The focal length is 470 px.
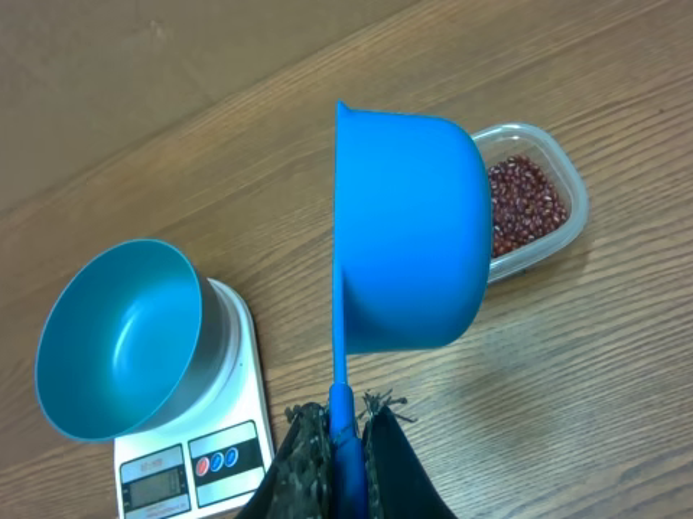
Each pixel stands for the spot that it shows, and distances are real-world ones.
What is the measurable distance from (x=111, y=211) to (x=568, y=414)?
566 millimetres

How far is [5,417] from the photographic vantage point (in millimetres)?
530

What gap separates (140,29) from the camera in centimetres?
52.4

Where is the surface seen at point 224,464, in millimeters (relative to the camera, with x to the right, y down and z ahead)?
(-104, 175, 401)

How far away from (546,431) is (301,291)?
0.811 feet

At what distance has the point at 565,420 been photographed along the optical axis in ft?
1.121

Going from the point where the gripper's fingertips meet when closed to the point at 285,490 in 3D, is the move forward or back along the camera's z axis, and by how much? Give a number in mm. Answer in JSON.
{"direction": "back", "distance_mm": 35}

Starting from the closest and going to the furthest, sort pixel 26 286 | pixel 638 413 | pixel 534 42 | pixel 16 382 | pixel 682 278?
pixel 638 413, pixel 682 278, pixel 534 42, pixel 16 382, pixel 26 286

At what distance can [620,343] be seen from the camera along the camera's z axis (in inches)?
13.72

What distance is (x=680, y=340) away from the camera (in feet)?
1.100

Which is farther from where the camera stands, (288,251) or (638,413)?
(288,251)

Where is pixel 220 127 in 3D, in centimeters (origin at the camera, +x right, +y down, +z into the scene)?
(-16.1, -16.9, 60.2)

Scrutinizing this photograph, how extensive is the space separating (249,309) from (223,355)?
0.250 feet

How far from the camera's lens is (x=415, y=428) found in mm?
376

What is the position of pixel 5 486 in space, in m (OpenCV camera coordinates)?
(-0.353, 0.235, 0.491)

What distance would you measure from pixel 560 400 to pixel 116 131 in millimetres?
611

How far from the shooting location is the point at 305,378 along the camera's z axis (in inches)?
16.76

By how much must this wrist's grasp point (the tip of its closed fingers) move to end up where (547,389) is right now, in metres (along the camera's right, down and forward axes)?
(0.152, 0.066, 0.259)

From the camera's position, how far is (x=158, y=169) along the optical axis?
61.0 cm

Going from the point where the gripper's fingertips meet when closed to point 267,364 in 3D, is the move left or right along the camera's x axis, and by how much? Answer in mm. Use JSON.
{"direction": "left", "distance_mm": 76}

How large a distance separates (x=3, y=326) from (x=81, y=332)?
238mm

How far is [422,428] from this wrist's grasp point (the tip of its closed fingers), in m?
0.303

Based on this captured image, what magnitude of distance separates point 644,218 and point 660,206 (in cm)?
1.6

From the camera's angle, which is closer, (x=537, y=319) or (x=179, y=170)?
(x=537, y=319)

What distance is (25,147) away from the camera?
2.015ft

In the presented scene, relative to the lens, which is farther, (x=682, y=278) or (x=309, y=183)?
(x=309, y=183)

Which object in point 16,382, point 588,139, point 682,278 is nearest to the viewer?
point 682,278
